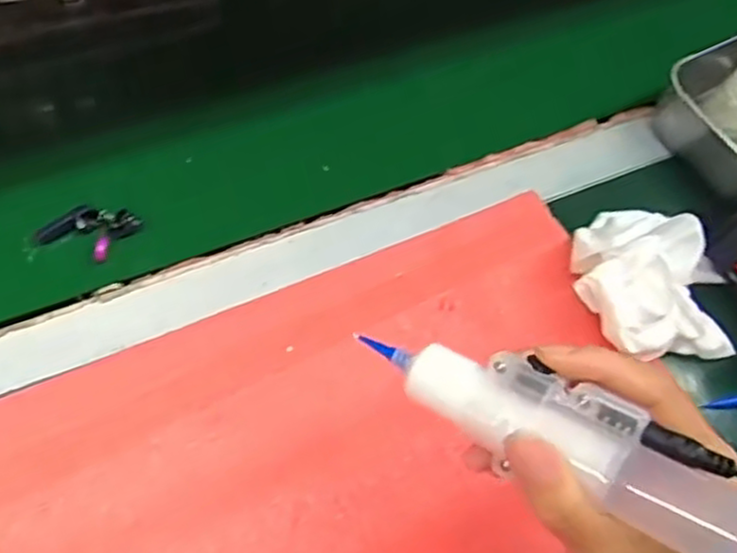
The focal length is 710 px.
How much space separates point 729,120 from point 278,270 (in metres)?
0.292

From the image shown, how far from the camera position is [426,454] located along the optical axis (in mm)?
356

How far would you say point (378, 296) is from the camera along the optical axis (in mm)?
391

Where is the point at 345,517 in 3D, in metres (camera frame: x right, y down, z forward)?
(-0.011, 0.112, 0.333)

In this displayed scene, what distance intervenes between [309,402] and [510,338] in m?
0.116

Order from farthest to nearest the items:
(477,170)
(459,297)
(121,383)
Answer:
(477,170) > (459,297) > (121,383)

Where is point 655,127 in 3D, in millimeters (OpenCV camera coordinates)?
(191, -101, 503)

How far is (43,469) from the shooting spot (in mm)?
312

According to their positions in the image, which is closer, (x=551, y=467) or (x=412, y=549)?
(x=551, y=467)

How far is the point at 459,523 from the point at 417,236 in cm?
15.8

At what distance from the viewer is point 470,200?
0.438 metres

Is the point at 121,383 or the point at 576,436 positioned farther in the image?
the point at 121,383

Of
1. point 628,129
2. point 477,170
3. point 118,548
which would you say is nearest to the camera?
point 118,548

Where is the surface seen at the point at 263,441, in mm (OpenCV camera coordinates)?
(-51, 80, 341)

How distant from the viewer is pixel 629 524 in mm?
243

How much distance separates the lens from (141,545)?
30.8 cm

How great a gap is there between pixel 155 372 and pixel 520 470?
0.188 meters

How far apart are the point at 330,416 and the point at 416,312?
7.7cm

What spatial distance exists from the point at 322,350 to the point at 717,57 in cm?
38.0

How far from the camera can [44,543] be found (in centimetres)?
29.9

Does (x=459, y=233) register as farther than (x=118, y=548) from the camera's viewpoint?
Yes

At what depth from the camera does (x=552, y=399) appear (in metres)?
0.255

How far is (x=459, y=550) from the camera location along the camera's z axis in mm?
339
